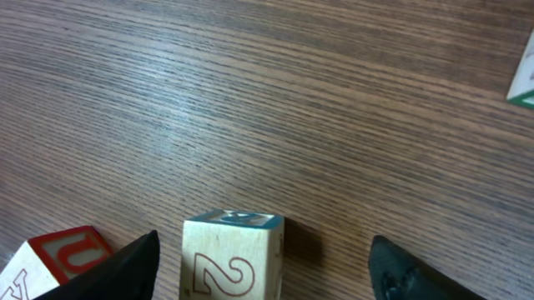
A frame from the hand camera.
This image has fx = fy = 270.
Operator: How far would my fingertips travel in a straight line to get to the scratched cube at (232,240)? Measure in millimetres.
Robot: 16 millimetres.
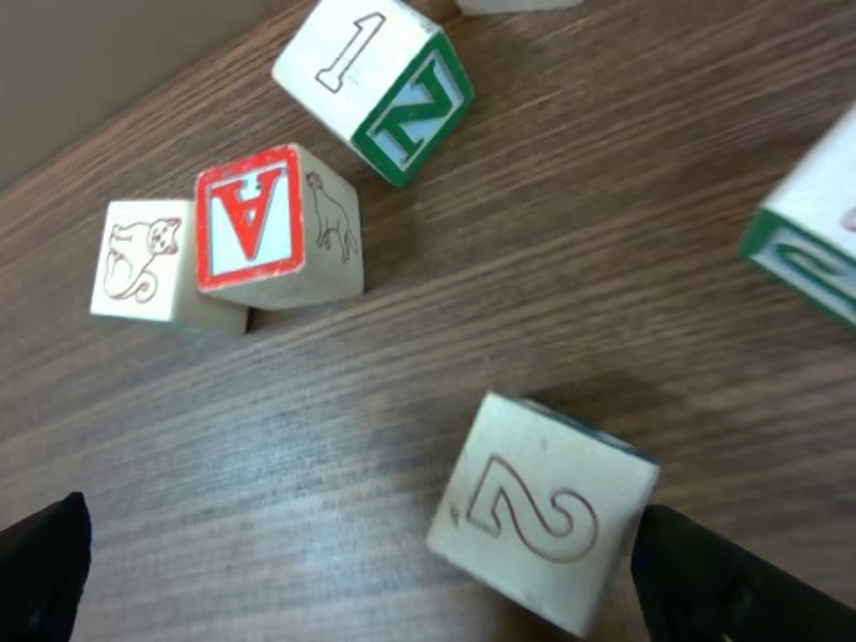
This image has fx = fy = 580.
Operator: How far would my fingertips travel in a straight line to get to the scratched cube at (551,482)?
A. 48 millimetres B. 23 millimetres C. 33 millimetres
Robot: C.
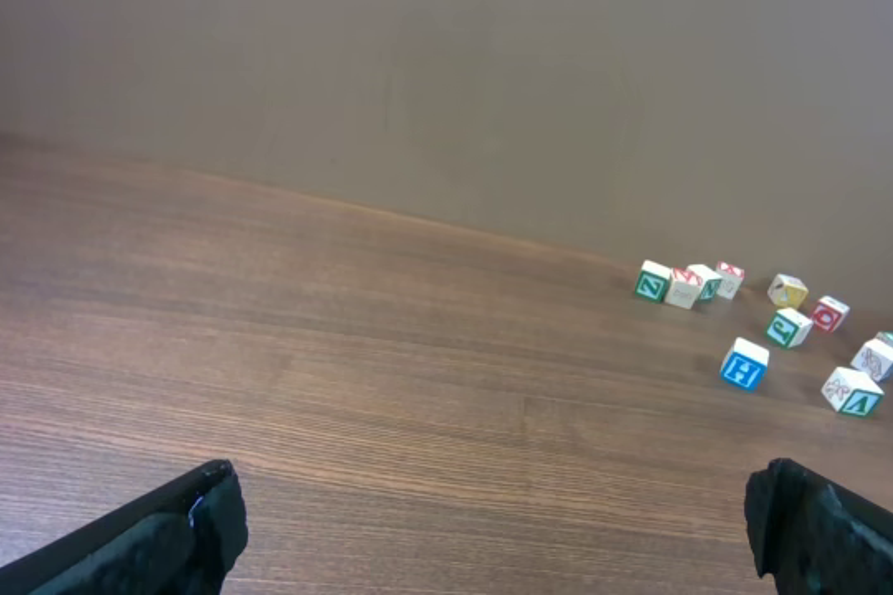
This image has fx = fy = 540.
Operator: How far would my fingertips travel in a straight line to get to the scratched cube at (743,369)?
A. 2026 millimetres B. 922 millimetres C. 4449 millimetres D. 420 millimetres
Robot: D.
